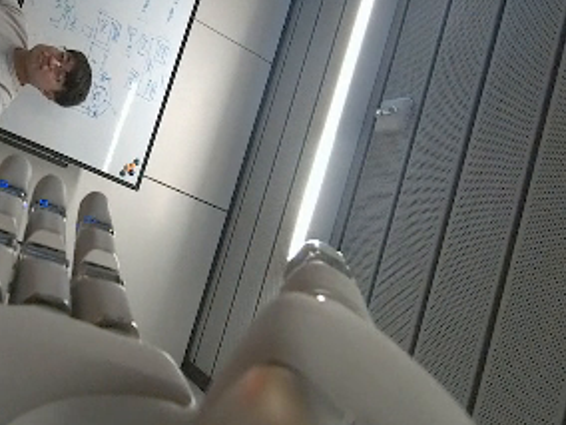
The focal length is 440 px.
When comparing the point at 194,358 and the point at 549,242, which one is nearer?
the point at 549,242

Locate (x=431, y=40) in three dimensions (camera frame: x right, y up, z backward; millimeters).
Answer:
(501, 585, -1878)

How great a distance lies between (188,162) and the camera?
7.793ft

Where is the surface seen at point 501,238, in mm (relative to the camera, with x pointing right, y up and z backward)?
(568, -65, -1514)

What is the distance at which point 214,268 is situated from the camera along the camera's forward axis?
2496 millimetres

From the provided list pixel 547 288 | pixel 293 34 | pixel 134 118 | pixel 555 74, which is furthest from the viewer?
pixel 293 34

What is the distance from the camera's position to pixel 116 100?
1.894m

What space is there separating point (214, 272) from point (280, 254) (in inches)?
20.49

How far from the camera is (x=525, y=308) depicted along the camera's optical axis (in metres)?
1.417

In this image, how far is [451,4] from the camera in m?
1.856

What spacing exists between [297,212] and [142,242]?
0.801m

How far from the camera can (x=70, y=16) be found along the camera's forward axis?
1721 mm

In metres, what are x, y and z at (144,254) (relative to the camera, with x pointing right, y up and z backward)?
(-0.727, -0.209, -2.262)

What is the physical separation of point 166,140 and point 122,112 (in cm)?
38.8

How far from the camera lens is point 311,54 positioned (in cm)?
237.5

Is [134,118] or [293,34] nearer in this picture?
[134,118]

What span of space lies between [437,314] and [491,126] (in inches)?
21.82

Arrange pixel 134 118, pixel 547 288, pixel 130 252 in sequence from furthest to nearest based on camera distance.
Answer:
pixel 130 252 → pixel 134 118 → pixel 547 288

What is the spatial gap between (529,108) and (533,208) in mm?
278

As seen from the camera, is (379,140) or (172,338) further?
(172,338)

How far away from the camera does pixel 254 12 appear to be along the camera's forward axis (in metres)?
2.506

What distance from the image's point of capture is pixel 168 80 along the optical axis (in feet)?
6.680

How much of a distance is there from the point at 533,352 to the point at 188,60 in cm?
177.7
